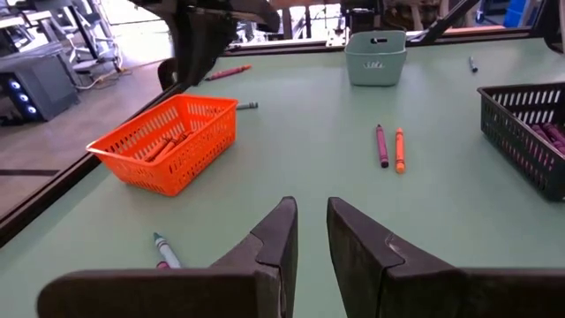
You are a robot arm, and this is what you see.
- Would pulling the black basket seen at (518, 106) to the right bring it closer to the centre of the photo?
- No.
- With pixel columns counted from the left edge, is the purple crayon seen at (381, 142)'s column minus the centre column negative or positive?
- Positive.
